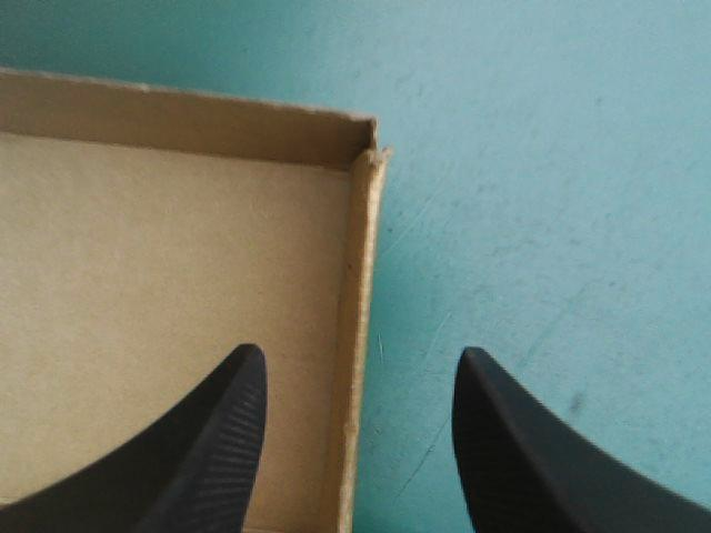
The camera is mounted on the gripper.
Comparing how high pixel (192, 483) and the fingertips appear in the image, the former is lower.
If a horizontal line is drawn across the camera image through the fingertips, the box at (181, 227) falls above it.
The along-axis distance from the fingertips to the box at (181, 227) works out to 13.8 cm.
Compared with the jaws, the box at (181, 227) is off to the left.
